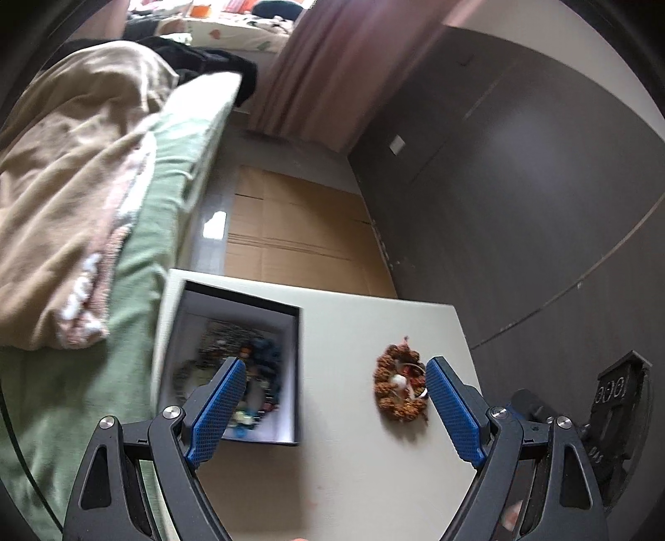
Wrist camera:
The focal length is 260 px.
does the dark wall located at (520, 187) sit closer to the lens than the cream table located at (353, 466) does -> No.
does the black box located at (243, 298) sit closer to the lens than the spot at (518, 340) does -> Yes.
does the spot at (202, 481) sit closer to the lens than the green sheet located at (137, 258) does -> Yes.
does the spot at (124, 223) sit closer to the lens than the spot at (498, 341) does -> Yes.
